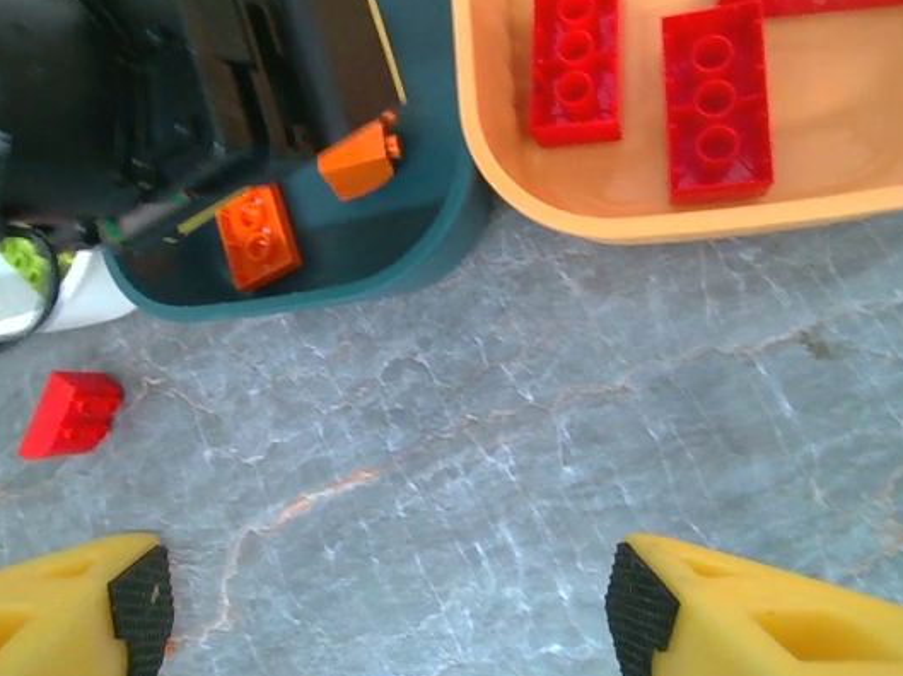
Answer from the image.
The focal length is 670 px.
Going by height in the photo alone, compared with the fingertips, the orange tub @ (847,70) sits higher.
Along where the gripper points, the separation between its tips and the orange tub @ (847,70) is 6.8 inches.
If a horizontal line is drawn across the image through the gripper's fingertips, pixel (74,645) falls below it.
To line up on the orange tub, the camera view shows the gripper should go up.
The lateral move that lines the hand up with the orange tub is 6.3 inches to the right.
